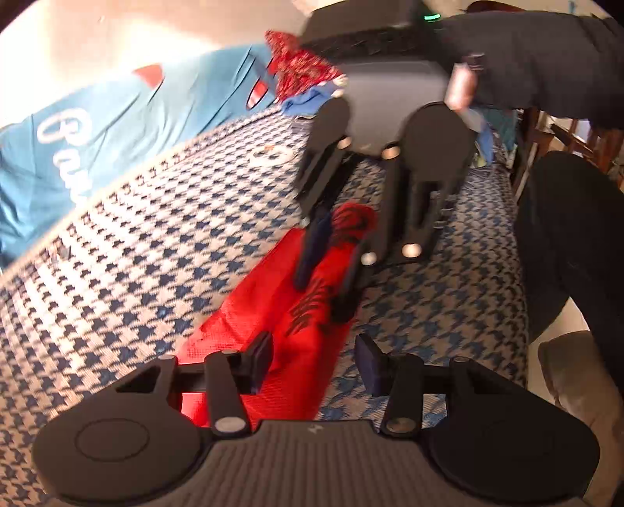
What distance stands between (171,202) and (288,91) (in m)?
0.469

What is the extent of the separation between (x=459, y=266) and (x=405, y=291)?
0.274 feet

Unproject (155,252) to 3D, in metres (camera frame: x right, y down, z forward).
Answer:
(-0.180, -0.018, 0.289)

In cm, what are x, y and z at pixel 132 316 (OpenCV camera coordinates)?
(-17.4, 4.6, 23.2)

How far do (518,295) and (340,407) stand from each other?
24.3 centimetres

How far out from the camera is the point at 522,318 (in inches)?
9.83

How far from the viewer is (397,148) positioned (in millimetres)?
156

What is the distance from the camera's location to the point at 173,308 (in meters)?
0.242

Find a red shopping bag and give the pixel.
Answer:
(269, 308)

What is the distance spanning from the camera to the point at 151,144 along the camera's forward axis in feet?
1.339

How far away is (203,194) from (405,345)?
31.6cm

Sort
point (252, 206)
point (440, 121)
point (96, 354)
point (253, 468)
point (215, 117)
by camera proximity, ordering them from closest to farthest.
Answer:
1. point (253, 468)
2. point (440, 121)
3. point (96, 354)
4. point (252, 206)
5. point (215, 117)

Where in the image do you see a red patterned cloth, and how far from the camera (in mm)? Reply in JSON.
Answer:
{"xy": [300, 66], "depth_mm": 591}

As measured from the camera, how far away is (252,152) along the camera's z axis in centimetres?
45.6

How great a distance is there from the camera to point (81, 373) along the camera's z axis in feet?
0.601

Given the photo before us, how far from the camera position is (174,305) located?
245 millimetres

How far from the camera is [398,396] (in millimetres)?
70

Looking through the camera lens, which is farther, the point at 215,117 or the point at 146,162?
the point at 215,117

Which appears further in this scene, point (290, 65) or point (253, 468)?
point (290, 65)

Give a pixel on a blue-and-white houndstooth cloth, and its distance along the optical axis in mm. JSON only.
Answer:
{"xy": [156, 242], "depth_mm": 299}
